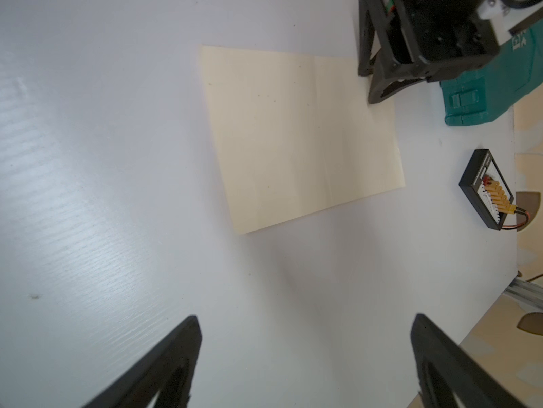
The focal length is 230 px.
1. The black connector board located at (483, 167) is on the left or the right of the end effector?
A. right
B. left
A
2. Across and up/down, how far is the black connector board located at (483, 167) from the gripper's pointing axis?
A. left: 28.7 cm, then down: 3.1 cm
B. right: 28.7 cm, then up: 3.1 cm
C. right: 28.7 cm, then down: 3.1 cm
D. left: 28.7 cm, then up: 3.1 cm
C
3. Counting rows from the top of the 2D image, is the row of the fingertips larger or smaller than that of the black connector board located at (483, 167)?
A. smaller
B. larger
B
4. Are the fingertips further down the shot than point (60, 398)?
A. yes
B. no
B
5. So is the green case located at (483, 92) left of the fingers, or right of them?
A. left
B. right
B
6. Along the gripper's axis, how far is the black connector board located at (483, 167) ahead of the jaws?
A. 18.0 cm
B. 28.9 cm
B
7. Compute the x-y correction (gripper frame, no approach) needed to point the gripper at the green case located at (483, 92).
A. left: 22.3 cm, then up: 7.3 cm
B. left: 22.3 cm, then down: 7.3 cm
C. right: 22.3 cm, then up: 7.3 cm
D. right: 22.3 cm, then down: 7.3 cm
C
